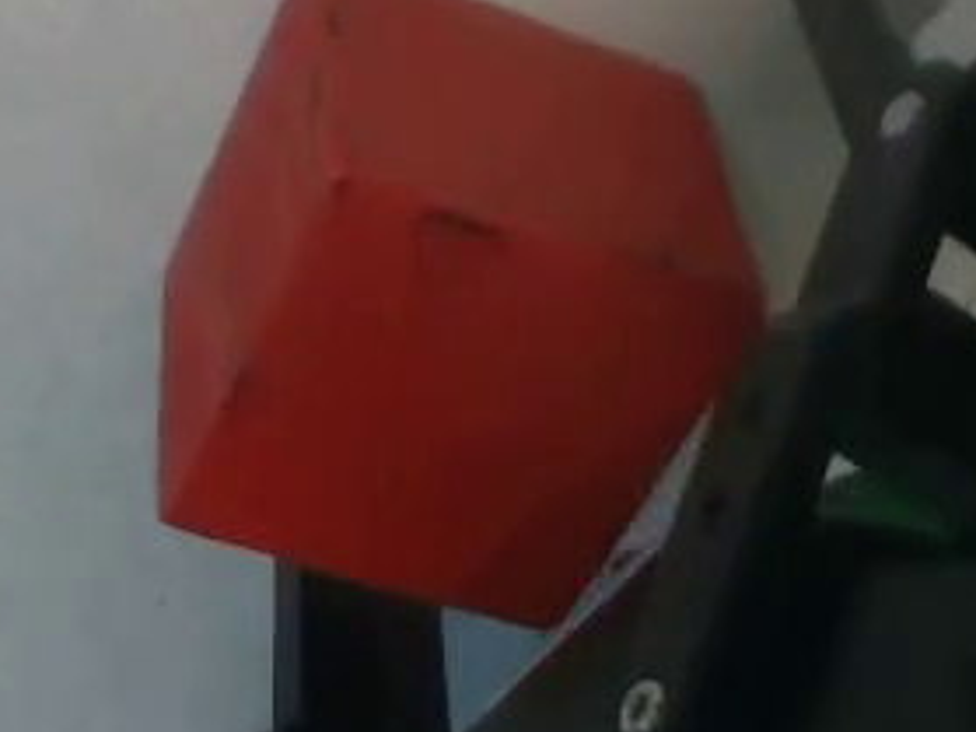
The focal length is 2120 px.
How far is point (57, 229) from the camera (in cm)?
26.0
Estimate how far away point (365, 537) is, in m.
0.23
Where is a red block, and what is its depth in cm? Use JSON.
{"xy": [446, 337], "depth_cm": 21.3}
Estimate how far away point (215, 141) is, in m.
0.25
